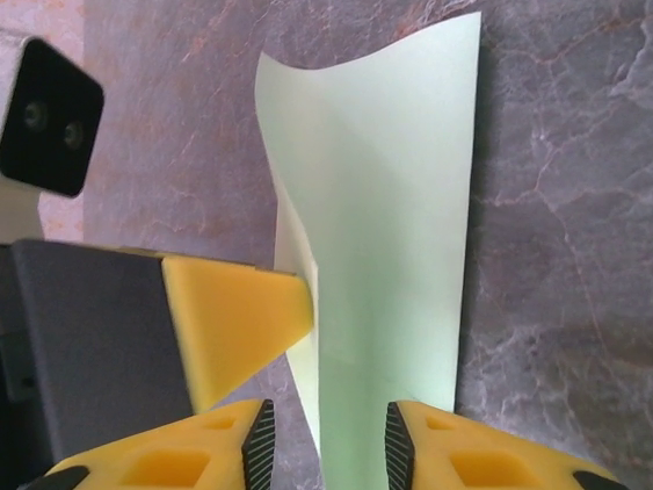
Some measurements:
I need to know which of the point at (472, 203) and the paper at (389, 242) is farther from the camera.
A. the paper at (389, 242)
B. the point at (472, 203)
A

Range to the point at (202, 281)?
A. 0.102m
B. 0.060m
A

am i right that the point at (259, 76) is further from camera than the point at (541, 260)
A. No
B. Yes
B

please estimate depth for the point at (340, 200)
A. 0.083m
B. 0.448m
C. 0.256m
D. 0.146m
D

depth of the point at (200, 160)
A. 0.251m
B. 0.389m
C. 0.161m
A

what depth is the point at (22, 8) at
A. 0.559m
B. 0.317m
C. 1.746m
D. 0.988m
A

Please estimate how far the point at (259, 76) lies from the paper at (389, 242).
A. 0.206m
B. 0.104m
B

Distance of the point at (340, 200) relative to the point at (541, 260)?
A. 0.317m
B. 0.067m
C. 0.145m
B

